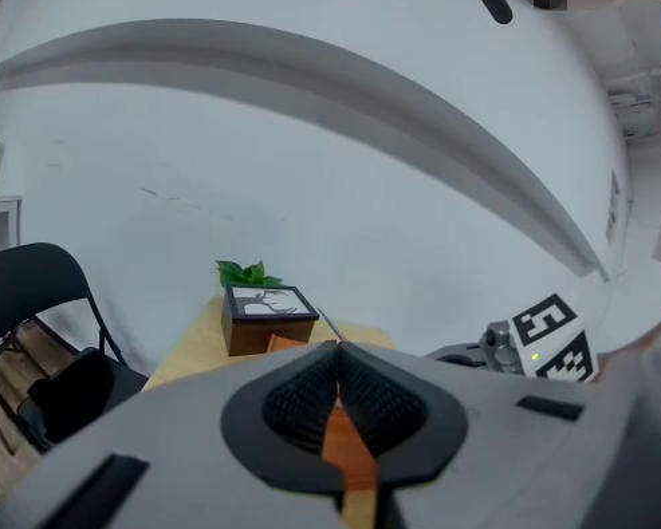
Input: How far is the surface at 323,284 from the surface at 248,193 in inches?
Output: 14.8 inches or so.
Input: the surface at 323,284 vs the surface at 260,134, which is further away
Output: It's the surface at 323,284.
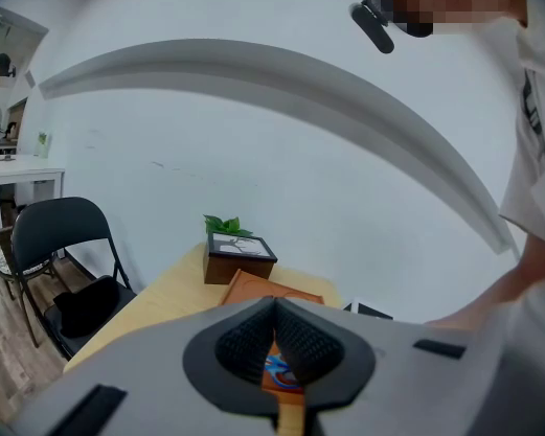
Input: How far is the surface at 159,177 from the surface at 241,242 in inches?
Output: 19.9 inches or so.
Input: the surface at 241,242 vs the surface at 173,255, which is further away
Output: It's the surface at 173,255.
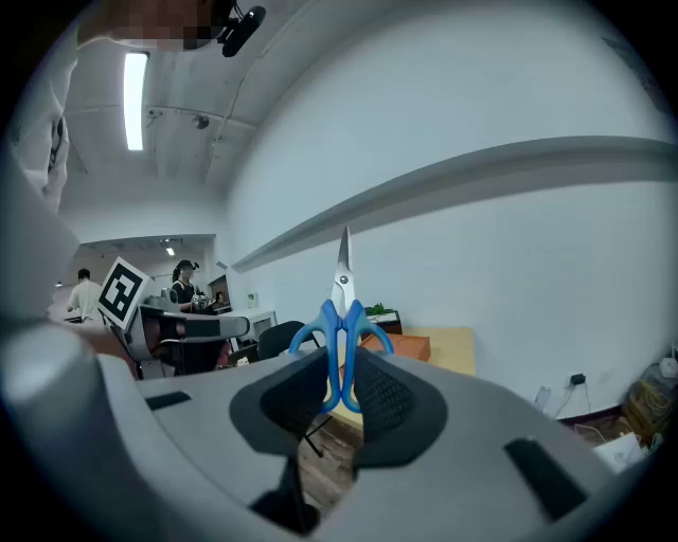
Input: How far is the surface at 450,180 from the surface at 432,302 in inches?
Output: 24.2 inches or so.
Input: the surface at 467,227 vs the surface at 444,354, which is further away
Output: It's the surface at 467,227.
